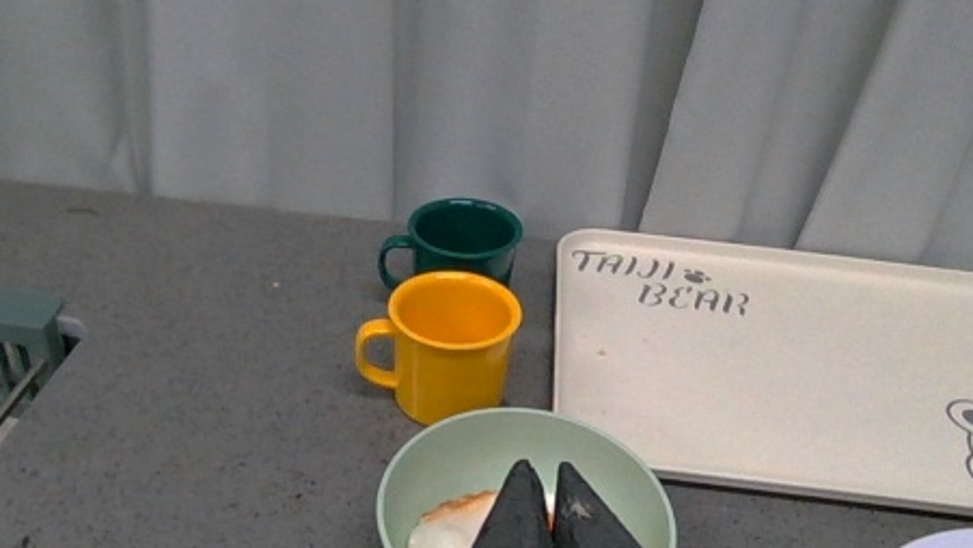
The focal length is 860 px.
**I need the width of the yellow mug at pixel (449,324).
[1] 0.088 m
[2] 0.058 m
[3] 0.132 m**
[1]

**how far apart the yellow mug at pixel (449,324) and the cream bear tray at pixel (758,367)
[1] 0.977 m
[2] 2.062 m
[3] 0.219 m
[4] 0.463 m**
[3]

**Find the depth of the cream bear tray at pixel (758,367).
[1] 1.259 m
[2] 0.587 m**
[2]

